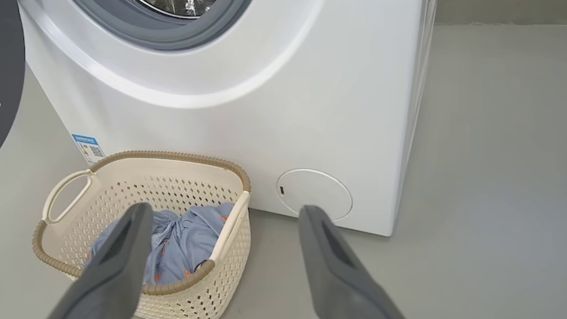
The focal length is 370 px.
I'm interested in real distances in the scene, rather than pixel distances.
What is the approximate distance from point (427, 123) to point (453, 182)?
14.8cm

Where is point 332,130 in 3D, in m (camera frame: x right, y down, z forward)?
(0.054, -0.033, 0.440)

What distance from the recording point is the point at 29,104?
1041mm

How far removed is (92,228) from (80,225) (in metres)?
0.023

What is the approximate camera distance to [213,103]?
0.480m

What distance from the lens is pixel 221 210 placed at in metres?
0.543

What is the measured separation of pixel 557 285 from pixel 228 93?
44.2 centimetres

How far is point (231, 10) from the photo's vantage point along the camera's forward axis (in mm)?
403

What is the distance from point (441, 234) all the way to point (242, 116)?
0.313 meters

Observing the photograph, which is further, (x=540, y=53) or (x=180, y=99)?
(x=540, y=53)

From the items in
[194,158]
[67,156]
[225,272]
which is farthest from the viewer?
[67,156]

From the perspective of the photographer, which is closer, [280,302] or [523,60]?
[280,302]

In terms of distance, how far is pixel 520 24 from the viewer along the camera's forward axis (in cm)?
96.0

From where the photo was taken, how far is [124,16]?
453mm

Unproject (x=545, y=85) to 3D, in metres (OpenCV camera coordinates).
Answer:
(0.481, -0.138, 0.776)

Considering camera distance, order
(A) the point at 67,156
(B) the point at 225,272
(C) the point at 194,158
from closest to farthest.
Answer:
(B) the point at 225,272
(C) the point at 194,158
(A) the point at 67,156

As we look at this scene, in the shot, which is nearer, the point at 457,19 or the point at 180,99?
the point at 180,99

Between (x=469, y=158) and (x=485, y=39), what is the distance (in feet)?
1.385

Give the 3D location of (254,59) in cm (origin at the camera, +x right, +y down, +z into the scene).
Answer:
(-3.3, -11.6, 43.1)

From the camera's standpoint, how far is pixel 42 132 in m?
0.912

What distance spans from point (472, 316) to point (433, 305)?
0.129 ft

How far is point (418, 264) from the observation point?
521 millimetres

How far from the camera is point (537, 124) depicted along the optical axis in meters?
0.698
